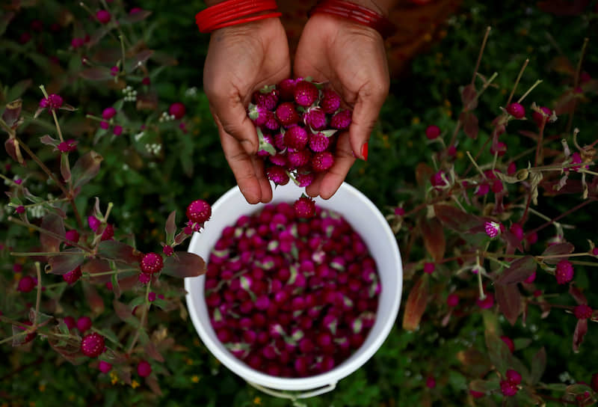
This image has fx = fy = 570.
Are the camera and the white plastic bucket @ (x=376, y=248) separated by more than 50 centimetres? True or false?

True.

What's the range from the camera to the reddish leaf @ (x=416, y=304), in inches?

Depth: 23.5 inches.

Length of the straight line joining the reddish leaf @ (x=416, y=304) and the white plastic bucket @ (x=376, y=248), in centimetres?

The distance is about 7.7 centimetres.

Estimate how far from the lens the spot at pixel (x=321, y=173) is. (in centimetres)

Looks like 57.9 centimetres.

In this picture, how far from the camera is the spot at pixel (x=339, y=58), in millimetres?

It's 604 millimetres away.

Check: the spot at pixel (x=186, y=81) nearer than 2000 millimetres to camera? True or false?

True.

